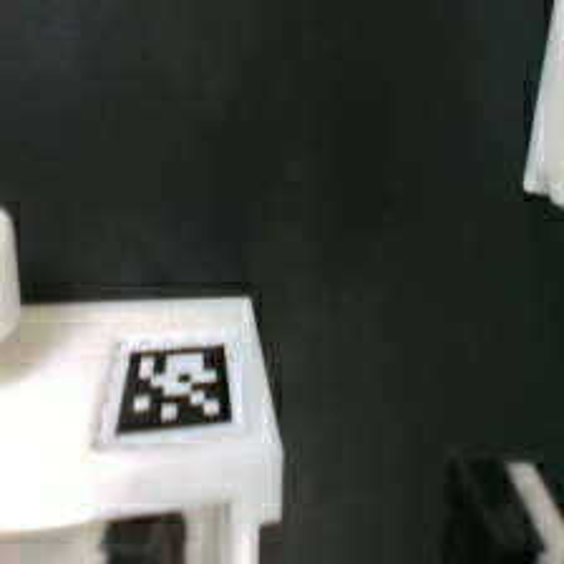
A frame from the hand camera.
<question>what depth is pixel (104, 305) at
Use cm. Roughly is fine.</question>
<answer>roughly 10 centimetres</answer>
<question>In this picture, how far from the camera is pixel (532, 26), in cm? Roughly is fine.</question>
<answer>roughly 11 centimetres</answer>
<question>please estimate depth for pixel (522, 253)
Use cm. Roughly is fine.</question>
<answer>roughly 12 centimetres</answer>
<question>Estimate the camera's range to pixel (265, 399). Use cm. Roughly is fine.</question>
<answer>roughly 8 centimetres</answer>
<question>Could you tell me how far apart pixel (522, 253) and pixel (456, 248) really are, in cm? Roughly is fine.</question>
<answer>roughly 2 centimetres</answer>
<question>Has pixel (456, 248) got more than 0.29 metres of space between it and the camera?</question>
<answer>nope</answer>
